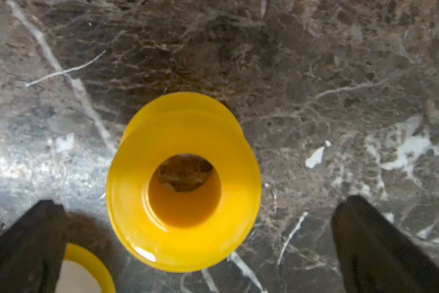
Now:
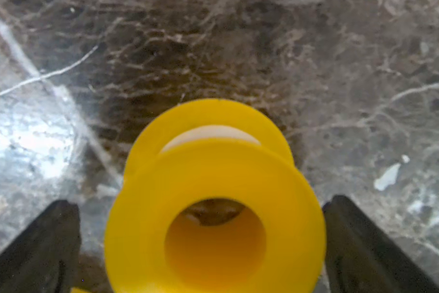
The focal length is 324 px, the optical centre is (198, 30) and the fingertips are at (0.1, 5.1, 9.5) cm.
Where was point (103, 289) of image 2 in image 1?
[96, 245]
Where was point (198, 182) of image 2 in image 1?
[173, 143]
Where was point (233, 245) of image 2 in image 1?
[197, 198]
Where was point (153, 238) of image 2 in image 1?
[141, 183]
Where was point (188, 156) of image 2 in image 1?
[167, 122]
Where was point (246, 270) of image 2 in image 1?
[206, 213]
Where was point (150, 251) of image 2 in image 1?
[138, 193]
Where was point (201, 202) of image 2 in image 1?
[176, 167]
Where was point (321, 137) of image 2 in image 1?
[265, 124]
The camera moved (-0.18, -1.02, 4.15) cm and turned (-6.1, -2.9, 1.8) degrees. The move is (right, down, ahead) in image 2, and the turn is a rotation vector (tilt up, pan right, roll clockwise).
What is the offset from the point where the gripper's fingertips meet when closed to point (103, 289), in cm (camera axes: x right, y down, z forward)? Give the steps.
Match in image 1: (96, 245)
Lens distortion: small
Corrected for the turn = (96, 245) rotated by (6.1, 2.9, -1.8) degrees = (125, 199)
Parallax in y = 199 - 289 = -90 px
Pixels from centre = 199 - 30 = 169 px
Depth = (focal length * move down - pixels from centre * move ahead) / parallax = (324 * (-1.02) - 169 * 4.15) / (-90) = (-330.48 - 701.35) / (-90) = -1031.83 / (-90) = 11.5 cm
Right of the camera ≈ -3.4 cm
Down from the camera ≈ 8.6 cm
Offset = (right, down, depth) - fingertips = (-3.4, 8.6, 11.5) - (0.1, 5.1, 9.5) = (-3.5, 3.5, 2.0) cm
If I closed now, would that point be between the fingertips? no
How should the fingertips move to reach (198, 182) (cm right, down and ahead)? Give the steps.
Match in image 1: (173, 143)
Lens distortion: small
Corrected for the turn = (173, 143) rotated by (6.1, 2.9, -1.8) degrees = (193, 106)
Parallax in y = 106 - 182 = -76 px
Pixels from centre = 106 - 30 = 76 px
Depth = (focal length * move down - pixels from centre * move ahead) / parallax = (324 * (-1.02) - 76 * 4.15) / (-76) = (-330.48 - 315.4) / (-76) = -645.88 / (-76) = 8.5 cm
Right of the camera ≈ 0.0 cm
Down from the camera ≈ 3.7 cm
Offset = (right, down, depth) - fingertips = (0.0, 3.7, 8.5) - (0.1, 5.1, 9.5) = (-0.1, -1.4, -1.0) cm
If I closed now, would that point be between the fingertips? maybe
